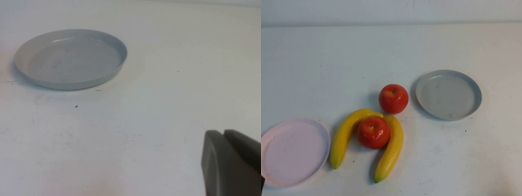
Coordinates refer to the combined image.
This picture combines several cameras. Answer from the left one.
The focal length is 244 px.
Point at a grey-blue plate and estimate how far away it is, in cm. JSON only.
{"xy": [118, 61], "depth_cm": 38.6}
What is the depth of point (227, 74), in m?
0.381
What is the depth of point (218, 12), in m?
0.566
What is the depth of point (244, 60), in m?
0.413
